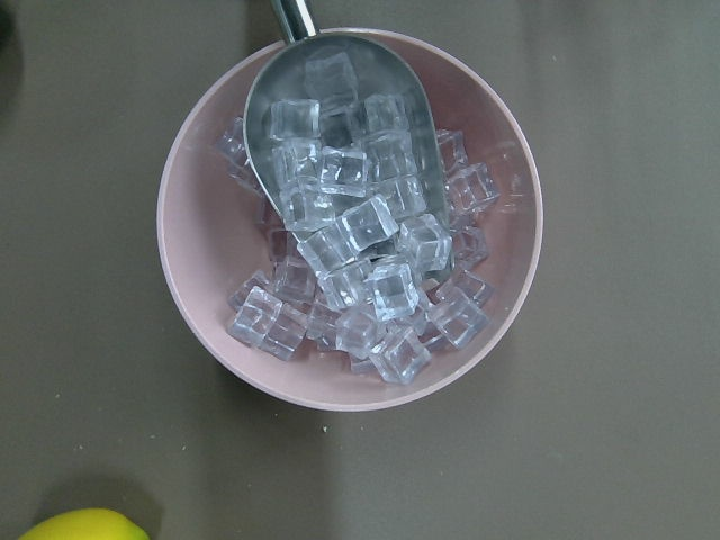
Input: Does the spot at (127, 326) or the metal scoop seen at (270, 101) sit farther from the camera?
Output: The spot at (127, 326).
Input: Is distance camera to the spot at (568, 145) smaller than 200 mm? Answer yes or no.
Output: No.
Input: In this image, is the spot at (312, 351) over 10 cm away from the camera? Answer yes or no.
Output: Yes.
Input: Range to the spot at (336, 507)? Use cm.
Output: 35.6 cm.
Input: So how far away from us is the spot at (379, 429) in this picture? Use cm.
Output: 35.8 cm.
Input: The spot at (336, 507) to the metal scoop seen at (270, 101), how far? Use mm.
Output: 266 mm.
